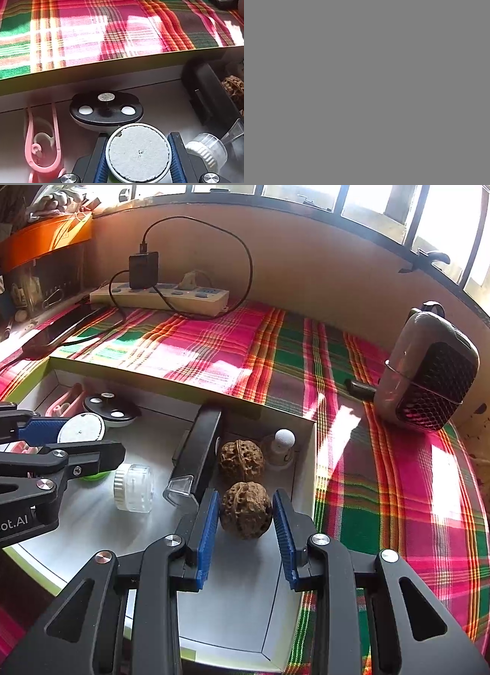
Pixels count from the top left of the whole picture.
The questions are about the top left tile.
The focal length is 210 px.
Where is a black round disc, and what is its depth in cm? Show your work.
Location: (106, 110)
Opposite edges: (69, 111), (143, 111)
Size in the image = 143 - 69 = 74 px
Actual size ~ 4.5 cm
Distance from the camera = focal length * actual size / size in the image = 210 * 4.5 / 74 = 12.8 cm
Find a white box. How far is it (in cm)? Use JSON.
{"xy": [77, 72], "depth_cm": 12.4}
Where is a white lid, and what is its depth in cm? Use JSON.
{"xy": [138, 154], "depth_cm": 10.1}
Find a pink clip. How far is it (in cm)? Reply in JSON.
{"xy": [41, 143], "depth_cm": 11.0}
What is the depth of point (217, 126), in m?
0.136
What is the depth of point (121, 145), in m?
0.103
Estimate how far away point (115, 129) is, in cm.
11.9
